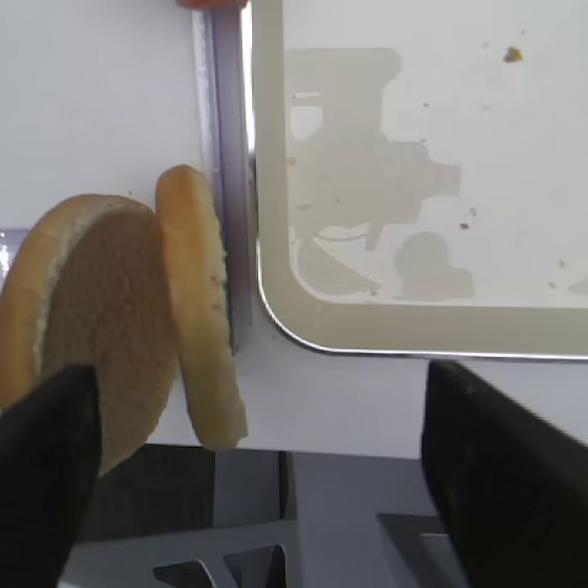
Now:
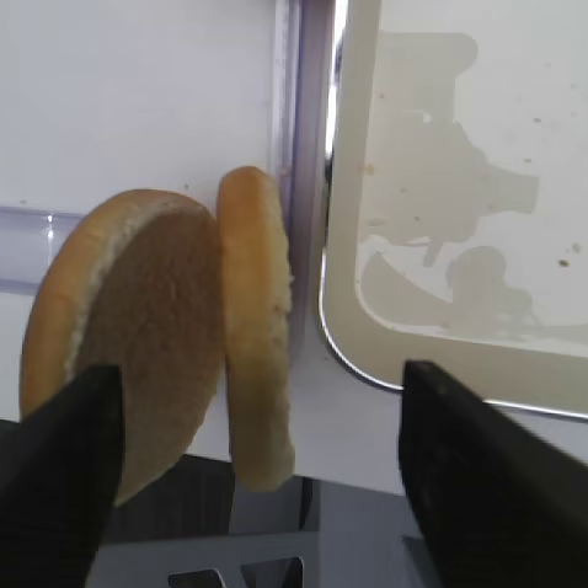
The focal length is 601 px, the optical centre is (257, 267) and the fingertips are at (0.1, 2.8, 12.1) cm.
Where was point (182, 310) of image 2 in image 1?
[137, 301]
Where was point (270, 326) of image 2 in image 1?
[209, 294]
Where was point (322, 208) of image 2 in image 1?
[252, 197]
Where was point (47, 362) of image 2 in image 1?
[18, 349]
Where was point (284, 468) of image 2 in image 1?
[236, 421]
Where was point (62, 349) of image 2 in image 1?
[29, 335]
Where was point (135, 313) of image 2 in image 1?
[93, 303]
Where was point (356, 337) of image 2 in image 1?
[295, 310]
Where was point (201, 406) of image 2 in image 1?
[163, 390]
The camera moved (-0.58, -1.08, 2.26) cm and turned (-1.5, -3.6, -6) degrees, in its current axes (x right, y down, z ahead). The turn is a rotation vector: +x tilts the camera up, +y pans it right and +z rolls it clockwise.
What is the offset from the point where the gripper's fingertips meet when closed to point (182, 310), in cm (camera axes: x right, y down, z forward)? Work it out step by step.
In image 1: (137, 301)
Lens distortion: small
Without the rotation = (137, 301) rotated by (1.5, 3.6, 6) degrees = (174, 274)
Shift in y = 274 - 310 = -36 px
Pixels from centre = 274 - 267 = 7 px
Depth = (focal length * move down - pixels from centre * move ahead) / shift = (601 * (-1.08) - 7 * 2.26) / (-36) = (-649.08 - 15.82) / (-36) = -664.9 / (-36) = 18.5 cm
Right of the camera = (x - centre x) * depth / focal length = (182 - 257) * 18.5 / 601 = -2.3 cm
Down from the camera = (y - centre y) * depth / focal length = (310 - 267) * 18.5 / 601 = 1.3 cm
From the fingertips = (right, down, depth) - fingertips = (-2.3, 1.3, 18.5) - (0.1, 2.8, 12.1) = (-2.4, -1.5, 6.4) cm
Between the fingers? no
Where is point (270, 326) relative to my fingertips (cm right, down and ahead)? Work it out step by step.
In image 1: (209, 294)
Lens distortion: small
Without the rotation = (209, 294) rotated by (1.5, 3.6, 6) degrees = (245, 275)
Shift in y = 275 - 326 = -51 px
Pixels from centre = 275 - 267 = 8 px
Depth = (focal length * move down - pixels from centre * move ahead) / shift = (601 * (-1.08) - 8 * 2.26) / (-51) = (-649.08 - 18.08) / (-51) = -667.16 / (-51) = 13.1 cm
Right of the camera = (x - centre x) * depth / focal length = (270 - 257) * 13.1 / 601 = 0.3 cm
Down from the camera = (y - centre y) * depth / focal length = (326 - 267) * 13.1 / 601 = 1.3 cm
From the fingertips = (right, down, depth) - fingertips = (0.3, 1.3, 13.1) - (0.1, 2.8, 12.1) = (0.2, -1.5, 1.0) cm
Between the fingers? maybe
